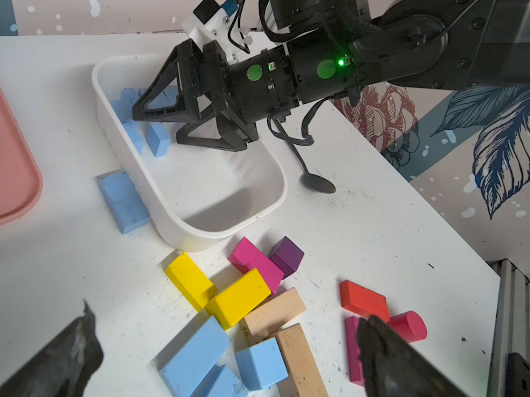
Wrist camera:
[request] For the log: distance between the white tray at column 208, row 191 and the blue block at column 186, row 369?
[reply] roughly 0.182 metres
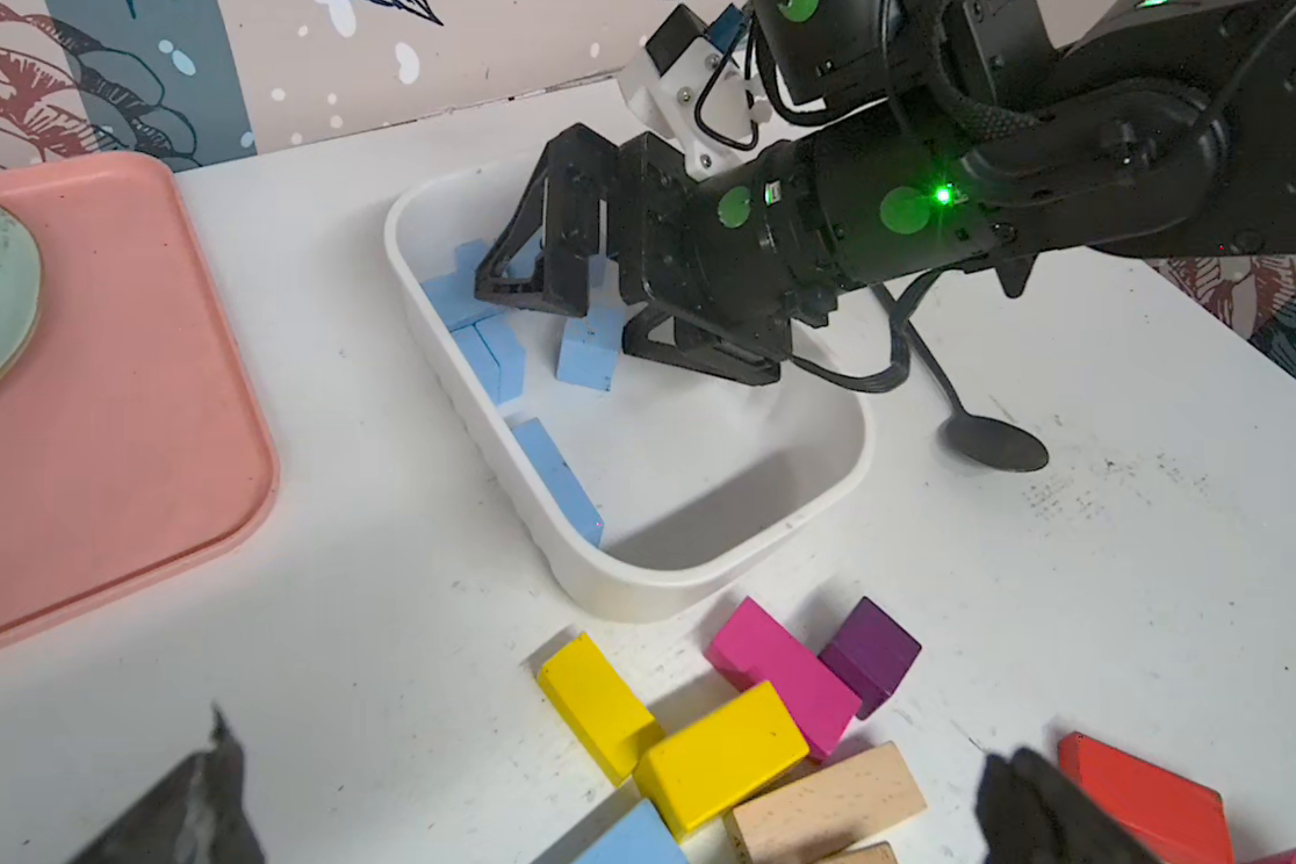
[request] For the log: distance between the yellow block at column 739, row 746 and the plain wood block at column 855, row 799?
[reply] roughly 0.051 metres
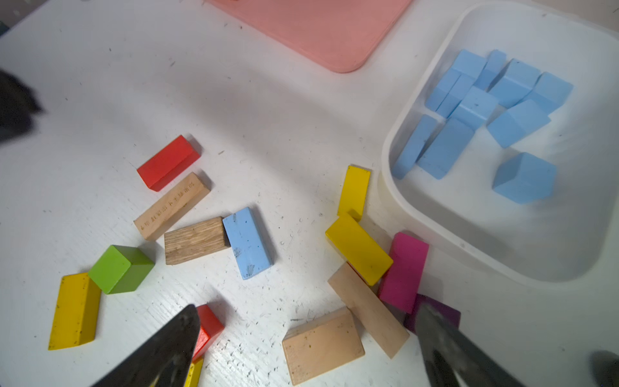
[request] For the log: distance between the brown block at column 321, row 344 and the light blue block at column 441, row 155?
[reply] roughly 0.202 metres
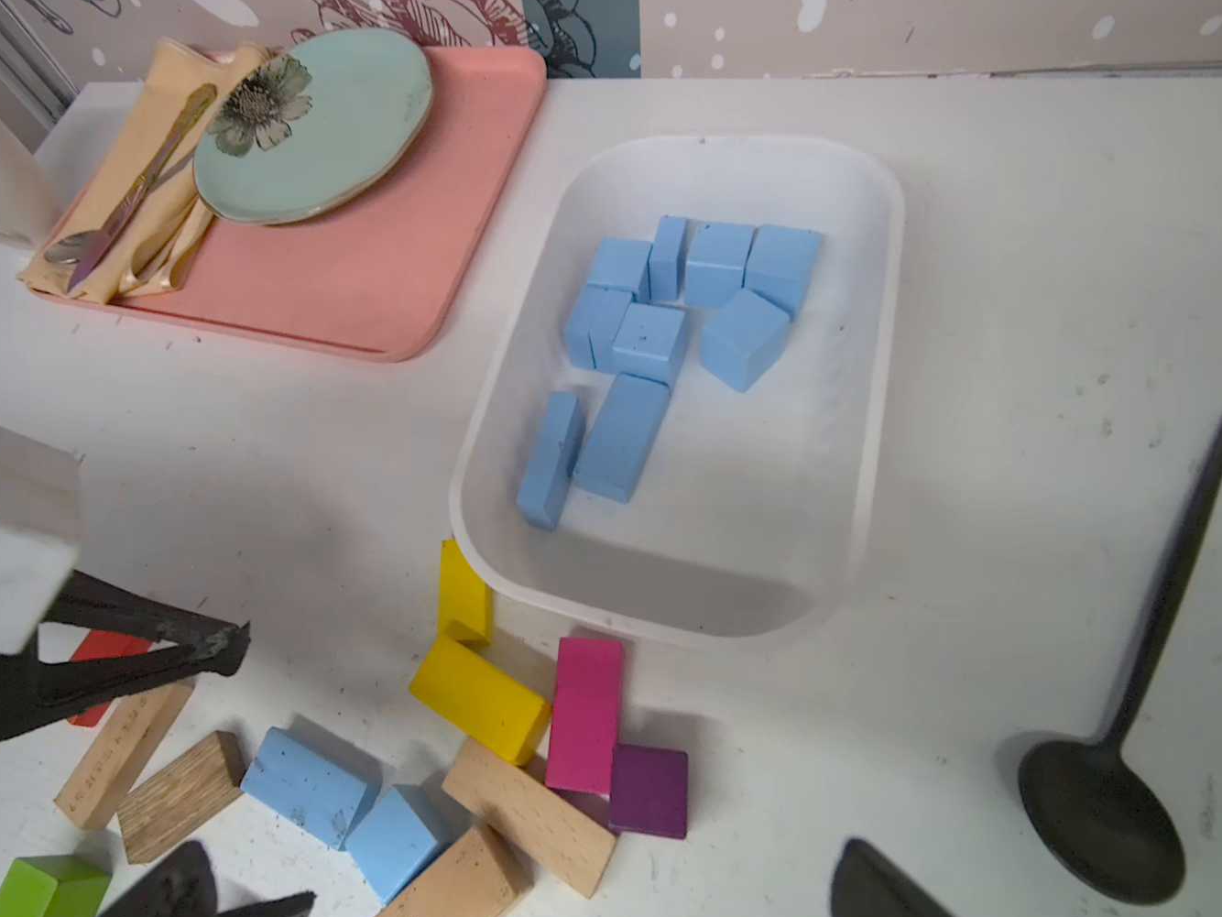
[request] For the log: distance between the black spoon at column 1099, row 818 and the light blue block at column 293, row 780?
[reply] roughly 0.316 metres
